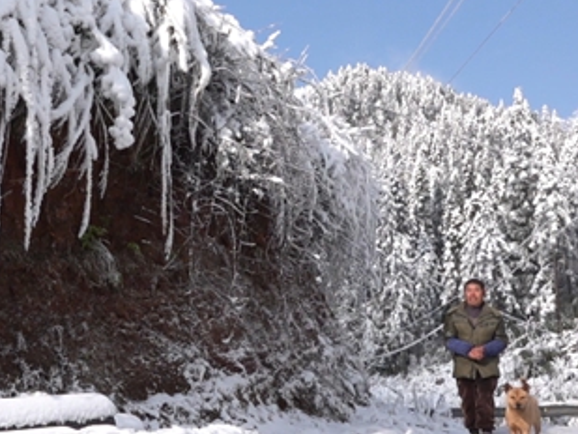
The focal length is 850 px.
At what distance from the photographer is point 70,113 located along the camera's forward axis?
20.9 ft

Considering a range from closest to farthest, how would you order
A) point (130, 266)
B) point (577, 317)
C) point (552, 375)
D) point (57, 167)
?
point (57, 167), point (130, 266), point (552, 375), point (577, 317)

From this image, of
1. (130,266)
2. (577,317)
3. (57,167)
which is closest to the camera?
(57,167)

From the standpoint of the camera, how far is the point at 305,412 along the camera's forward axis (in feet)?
30.5

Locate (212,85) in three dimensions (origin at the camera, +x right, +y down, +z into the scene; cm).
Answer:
(-77, -132, 844)

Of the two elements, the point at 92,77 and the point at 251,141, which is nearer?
the point at 92,77

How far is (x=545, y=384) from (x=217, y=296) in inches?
1765

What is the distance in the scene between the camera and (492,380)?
8801 mm

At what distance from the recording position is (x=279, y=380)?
9.06m

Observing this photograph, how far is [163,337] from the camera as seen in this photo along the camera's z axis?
25.7 feet

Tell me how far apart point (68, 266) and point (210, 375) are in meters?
1.79

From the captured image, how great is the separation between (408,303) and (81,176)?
56437mm

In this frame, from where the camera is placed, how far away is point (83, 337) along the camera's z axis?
23.2 feet

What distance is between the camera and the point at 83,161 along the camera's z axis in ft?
23.9

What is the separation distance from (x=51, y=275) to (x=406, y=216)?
64522mm

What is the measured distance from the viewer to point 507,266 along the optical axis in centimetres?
6506

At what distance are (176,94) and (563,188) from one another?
68.6m

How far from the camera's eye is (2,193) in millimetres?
6774

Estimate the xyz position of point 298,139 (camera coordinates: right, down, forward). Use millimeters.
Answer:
(94, -841, 9252)

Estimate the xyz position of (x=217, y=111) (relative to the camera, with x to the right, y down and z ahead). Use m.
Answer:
(-0.71, -1.05, 8.42)

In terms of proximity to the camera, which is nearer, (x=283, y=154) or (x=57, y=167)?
(x=57, y=167)

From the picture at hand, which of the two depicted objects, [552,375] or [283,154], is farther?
[552,375]

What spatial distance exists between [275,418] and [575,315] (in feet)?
224
